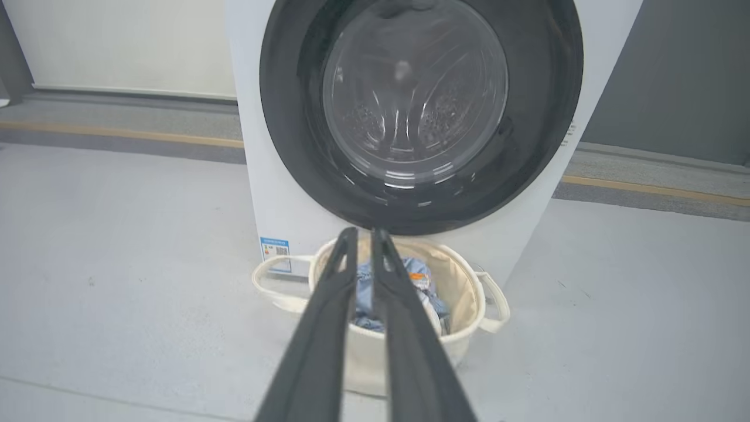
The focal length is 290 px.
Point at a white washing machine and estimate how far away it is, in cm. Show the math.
Pixel: (418, 100)
Endpoints: (244, 143), (577, 143)
Apparent size = 577 - 244 = 333 px
Actual size ≈ 59.3 cm
Depth = focal length × actual size / apparent size = 290 × 59.3 / 333 = 51.6 cm
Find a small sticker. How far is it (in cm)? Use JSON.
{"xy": [274, 247], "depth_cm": 68.5}
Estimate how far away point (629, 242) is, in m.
1.022
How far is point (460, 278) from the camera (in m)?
0.560
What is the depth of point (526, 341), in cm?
66.2
